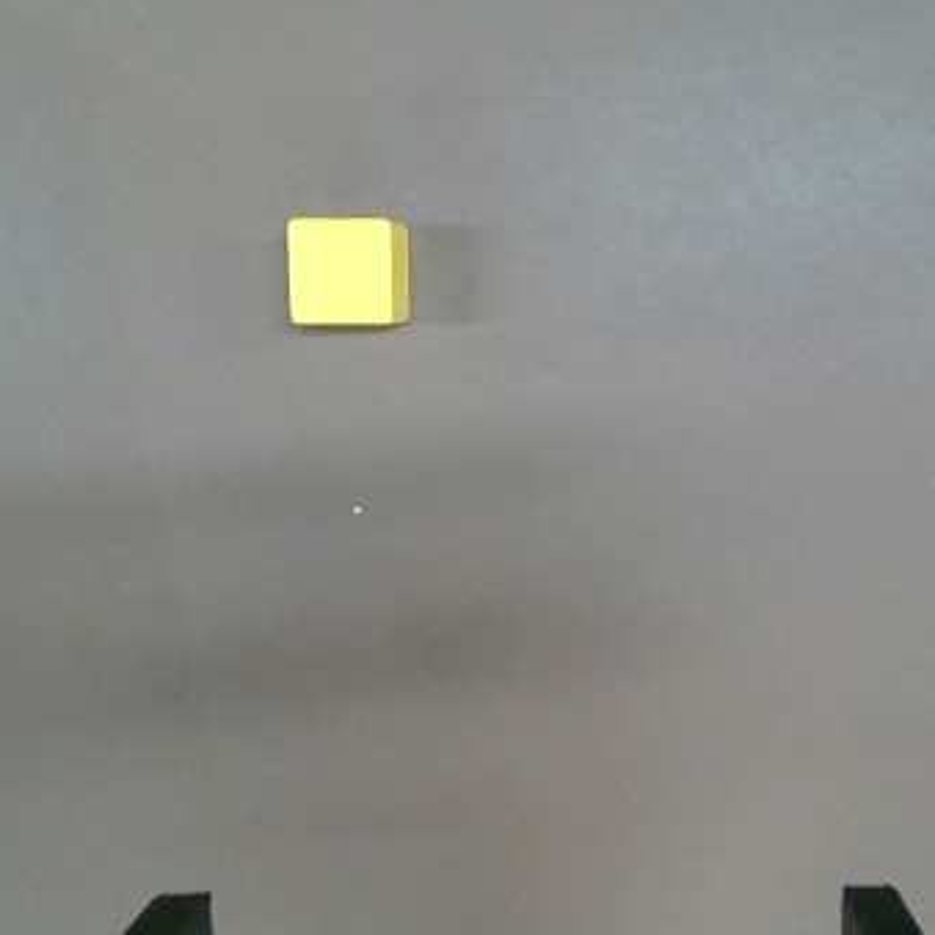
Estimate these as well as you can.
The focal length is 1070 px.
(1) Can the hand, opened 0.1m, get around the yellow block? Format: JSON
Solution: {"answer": true}
